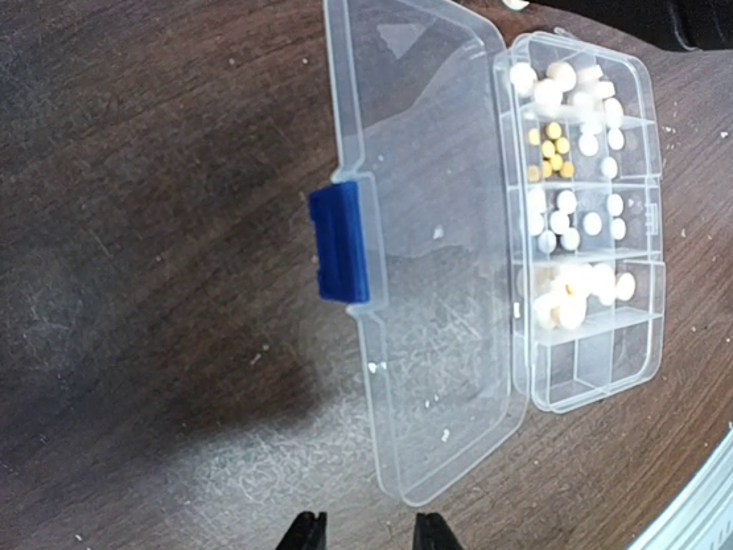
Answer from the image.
[request] Calculate the distance from the surface at (1, 460) to the surface at (543, 323).
a) 18.5 centimeters
b) 35.6 centimeters
c) 9.6 centimeters
[reply] a) 18.5 centimeters
[request] Give me the depth of the surface at (1, 460).
a) 10.0 centimeters
b) 5.7 centimeters
[reply] a) 10.0 centimeters
[request] Could you estimate how far the surface at (480, 69) is from the camera?
a) 26.6 centimeters
b) 13.4 centimeters
[reply] b) 13.4 centimeters
[request] Is the surface at (543, 323) nearer to the camera than the surface at (184, 138), or the other way round?
a) the surface at (184, 138)
b) the surface at (543, 323)
[reply] a) the surface at (184, 138)
[request] depth from camera for the surface at (189, 492)
a) 19.8 centimeters
b) 7.3 centimeters
c) 12.0 centimeters
[reply] c) 12.0 centimeters
[request] Give the depth of the surface at (184, 114) relative to the camera.
a) 11.2 centimeters
b) 92.2 centimeters
c) 22.6 centimeters
d) 45.7 centimeters
[reply] a) 11.2 centimeters
[request] If you measured straight from the surface at (184, 114) to the surface at (189, 492) with a ruler, what would you get?
a) 11.3 centimeters
b) 20.7 centimeters
c) 3.4 centimeters
d) 6.2 centimeters
[reply] a) 11.3 centimeters
